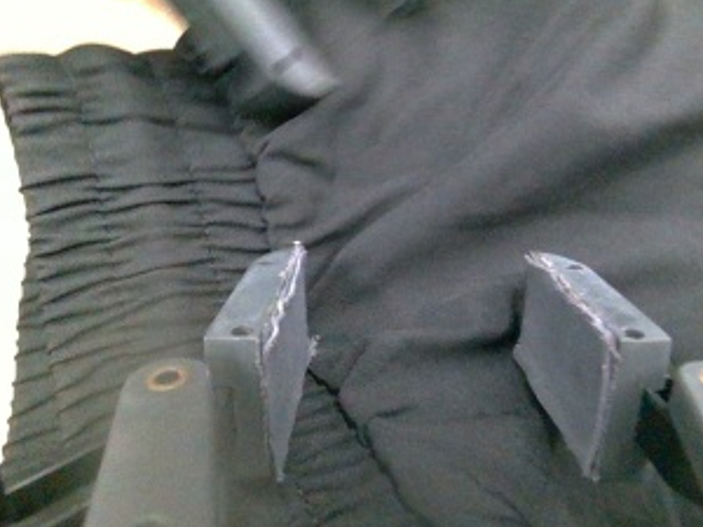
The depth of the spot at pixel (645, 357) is 3 inches.
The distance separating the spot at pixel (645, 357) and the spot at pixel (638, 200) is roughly 3 inches.
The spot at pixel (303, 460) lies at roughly 4 inches from the camera.
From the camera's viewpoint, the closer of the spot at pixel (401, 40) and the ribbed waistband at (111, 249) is the ribbed waistband at (111, 249).
